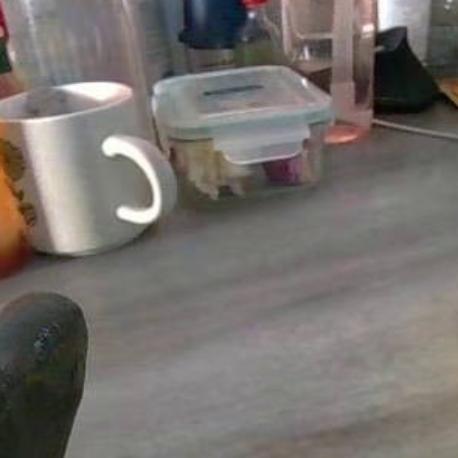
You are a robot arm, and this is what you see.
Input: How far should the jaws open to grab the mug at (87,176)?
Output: The mug at (87,176) measures 0.081 metres across.
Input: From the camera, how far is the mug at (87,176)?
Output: From the viewpoint of this photo, the mug at (87,176) is 0.339 metres away.
